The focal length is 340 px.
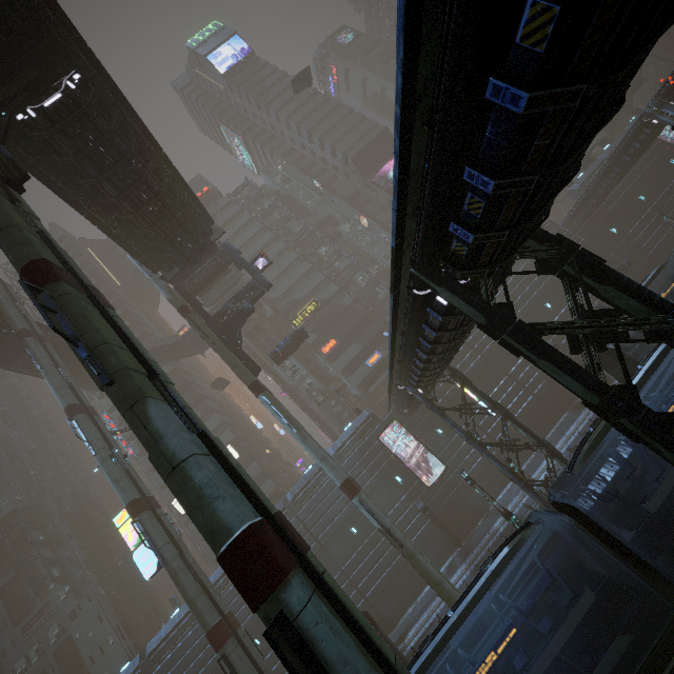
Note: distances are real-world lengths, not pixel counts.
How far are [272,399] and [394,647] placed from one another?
1511 centimetres

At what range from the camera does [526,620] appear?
8.75 m

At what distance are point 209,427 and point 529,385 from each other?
40.7 meters

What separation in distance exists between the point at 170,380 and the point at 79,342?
2.40m

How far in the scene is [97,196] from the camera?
60.0 ft

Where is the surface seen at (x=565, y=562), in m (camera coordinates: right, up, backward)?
(11.00, -10.90, -16.27)

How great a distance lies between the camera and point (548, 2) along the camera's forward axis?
3.33 m

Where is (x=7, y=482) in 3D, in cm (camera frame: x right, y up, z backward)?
(-4886, -2165, -5003)

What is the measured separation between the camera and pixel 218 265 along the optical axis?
31266mm

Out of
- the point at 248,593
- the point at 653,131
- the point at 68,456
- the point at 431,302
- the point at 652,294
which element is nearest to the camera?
the point at 248,593

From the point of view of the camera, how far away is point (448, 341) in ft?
41.1

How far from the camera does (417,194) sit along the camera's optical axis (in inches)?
271

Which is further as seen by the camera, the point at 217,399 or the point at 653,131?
the point at 217,399

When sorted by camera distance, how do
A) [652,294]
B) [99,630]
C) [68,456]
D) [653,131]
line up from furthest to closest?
[68,456] > [99,630] > [653,131] > [652,294]

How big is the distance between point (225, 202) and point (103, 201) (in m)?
45.1

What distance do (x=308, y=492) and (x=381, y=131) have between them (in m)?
57.5

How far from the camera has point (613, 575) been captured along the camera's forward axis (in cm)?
1001

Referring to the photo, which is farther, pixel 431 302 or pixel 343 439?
pixel 343 439

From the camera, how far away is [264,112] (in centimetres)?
6625

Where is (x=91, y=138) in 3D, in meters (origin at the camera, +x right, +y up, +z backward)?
(-11.28, 9.10, -15.45)

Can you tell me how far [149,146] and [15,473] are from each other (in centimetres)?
6034

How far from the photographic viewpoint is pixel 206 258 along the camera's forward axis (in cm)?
3041

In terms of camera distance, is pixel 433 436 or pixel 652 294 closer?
pixel 652 294
